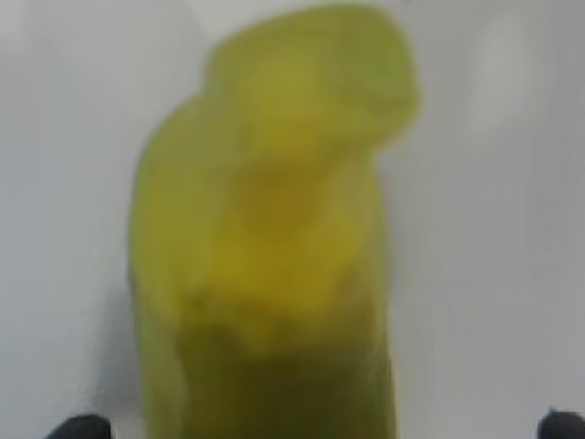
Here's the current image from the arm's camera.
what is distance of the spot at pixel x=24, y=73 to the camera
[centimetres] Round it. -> ~16 cm
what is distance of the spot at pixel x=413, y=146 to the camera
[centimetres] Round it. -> ~17 cm
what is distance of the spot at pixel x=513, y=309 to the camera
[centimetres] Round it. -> ~17 cm
